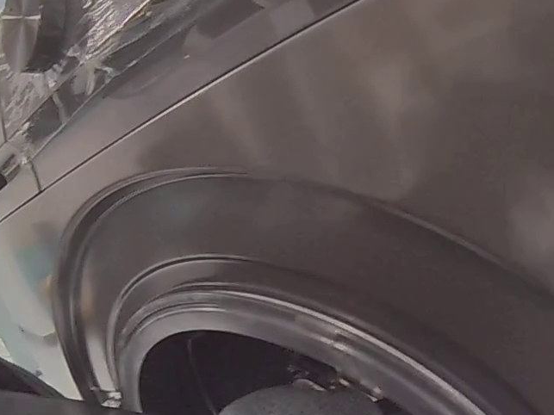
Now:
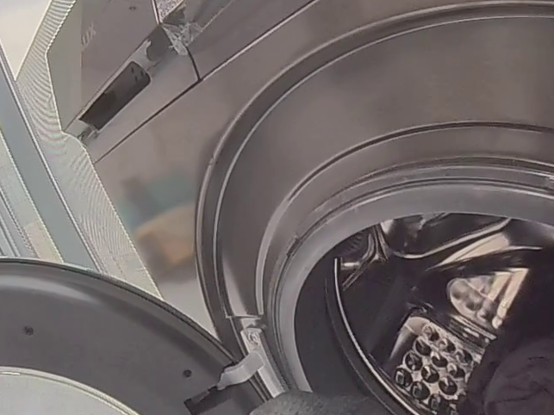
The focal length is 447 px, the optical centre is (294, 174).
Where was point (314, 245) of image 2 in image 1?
[141, 342]
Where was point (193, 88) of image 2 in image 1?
[38, 196]
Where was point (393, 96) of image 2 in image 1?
[179, 231]
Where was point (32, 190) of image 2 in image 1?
out of view
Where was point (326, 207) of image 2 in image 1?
[145, 311]
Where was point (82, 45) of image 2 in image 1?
out of view
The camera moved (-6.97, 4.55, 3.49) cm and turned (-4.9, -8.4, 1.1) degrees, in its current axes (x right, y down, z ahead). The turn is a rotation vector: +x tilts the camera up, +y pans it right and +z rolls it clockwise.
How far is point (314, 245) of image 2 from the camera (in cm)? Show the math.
In image 1: (141, 342)
Lens distortion: too large to triangulate
Estimated depth ≈ 26.4 cm
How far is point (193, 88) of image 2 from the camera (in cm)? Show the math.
In image 1: (38, 196)
Lens distortion: too large to triangulate
Estimated depth ≈ 26.8 cm
